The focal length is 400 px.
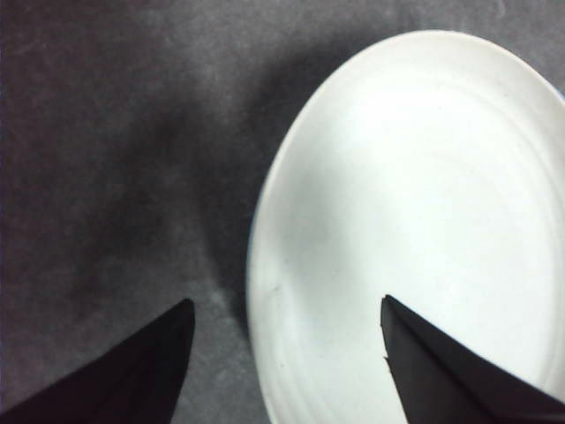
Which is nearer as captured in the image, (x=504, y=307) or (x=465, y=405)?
(x=465, y=405)

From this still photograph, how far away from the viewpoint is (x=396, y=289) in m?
0.18

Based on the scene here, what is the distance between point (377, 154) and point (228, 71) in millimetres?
75

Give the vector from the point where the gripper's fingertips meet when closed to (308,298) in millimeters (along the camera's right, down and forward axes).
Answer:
(7, 5, 40)

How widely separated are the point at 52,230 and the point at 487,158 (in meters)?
0.20

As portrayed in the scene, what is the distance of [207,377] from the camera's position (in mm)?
156

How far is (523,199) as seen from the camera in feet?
0.70

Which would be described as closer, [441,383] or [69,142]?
[441,383]

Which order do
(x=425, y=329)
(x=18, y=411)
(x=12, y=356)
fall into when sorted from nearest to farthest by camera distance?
(x=18, y=411) → (x=425, y=329) → (x=12, y=356)

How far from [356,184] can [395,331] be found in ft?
0.27

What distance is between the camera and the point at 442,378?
82 mm

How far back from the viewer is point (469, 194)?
20.2cm

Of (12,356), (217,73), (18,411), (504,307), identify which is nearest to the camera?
(18,411)

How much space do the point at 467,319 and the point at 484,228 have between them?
4.6 cm

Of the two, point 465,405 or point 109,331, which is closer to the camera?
point 465,405

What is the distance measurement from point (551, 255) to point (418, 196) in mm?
91

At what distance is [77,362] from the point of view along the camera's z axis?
14.0 cm

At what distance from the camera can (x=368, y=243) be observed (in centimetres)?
17.7

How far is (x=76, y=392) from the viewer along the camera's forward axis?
0.245ft

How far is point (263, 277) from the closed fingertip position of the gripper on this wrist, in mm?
26

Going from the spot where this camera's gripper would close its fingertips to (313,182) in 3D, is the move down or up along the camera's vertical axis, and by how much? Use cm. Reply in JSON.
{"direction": "up", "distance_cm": 4.2}

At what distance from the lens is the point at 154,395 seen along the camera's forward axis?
0.310 feet

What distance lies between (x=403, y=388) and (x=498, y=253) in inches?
5.11

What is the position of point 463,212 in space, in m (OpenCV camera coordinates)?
(0.086, 0.000, 0.200)

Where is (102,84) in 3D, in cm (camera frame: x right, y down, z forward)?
(-6.9, -4.8, 15.0)

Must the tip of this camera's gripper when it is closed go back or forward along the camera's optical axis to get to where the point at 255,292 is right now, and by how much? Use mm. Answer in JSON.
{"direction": "forward", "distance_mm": 19}

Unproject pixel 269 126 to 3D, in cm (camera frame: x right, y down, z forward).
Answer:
(-0.8, -3.7, 17.1)
